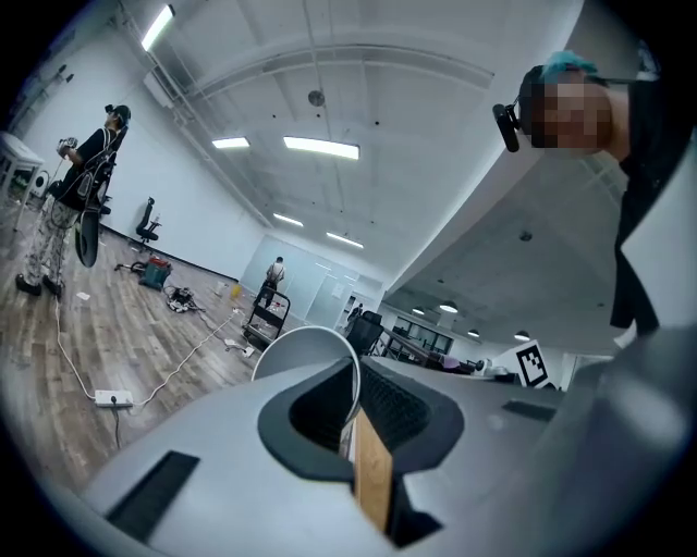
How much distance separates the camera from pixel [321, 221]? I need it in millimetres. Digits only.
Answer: 6072
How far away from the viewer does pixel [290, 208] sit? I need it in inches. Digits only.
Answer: 232.4
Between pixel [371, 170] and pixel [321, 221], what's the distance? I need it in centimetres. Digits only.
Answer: 344.3
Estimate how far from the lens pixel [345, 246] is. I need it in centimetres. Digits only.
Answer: 607.3
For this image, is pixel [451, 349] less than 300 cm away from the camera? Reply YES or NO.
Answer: NO.
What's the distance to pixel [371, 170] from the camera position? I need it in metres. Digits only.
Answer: 2.998
